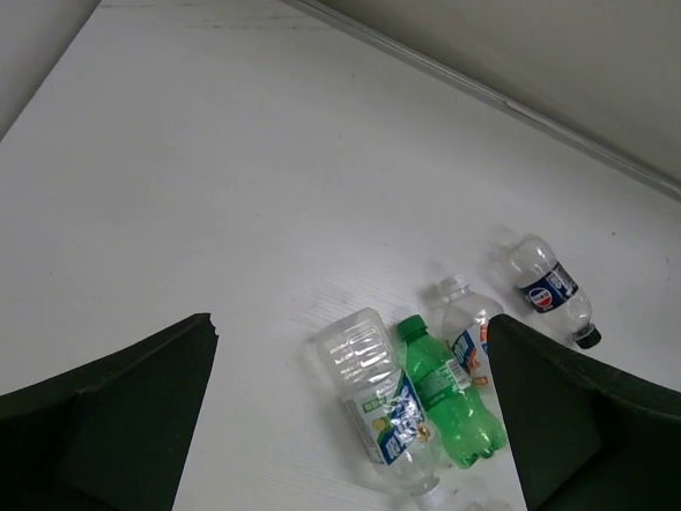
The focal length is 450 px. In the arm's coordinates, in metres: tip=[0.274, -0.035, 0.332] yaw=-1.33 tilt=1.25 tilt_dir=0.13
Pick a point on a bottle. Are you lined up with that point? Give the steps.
Bottle: at (471, 429)
Spot straight below the gripper: (252, 397)
Error right in the picture ≈ 0.204 m
Error up in the picture ≈ -0.029 m
Picture right, in the arm's axes = (cos(yaw), sin(yaw)) = (cos(-1.33), sin(-1.33)) = (0.238, -0.971)
Picture up, in the arm's axes = (-sin(yaw), cos(yaw)) = (0.971, 0.238)
Move = error right * picture right + error up * picture up = 0.204 * (0.238, -0.971) + (-0.029) * (0.971, 0.238) = (0.020, -0.205) m
Goal = tip + move = (0.274, -0.035) + (0.020, -0.205) = (0.294, -0.240) m
Distance to move = sqrt(0.020^2 + (-0.205)^2) = 0.206 m
Lined up (within 0.02 m)? 0.206 >= 0.02, so no
